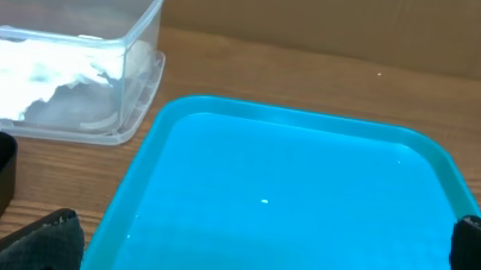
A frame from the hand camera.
### Is the teal tray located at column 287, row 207 positioned to the left or right of the gripper in this frame?
right

### How far forward of the tool tip is the teal tray, along the tool axis? (Unit: cm)
17.5

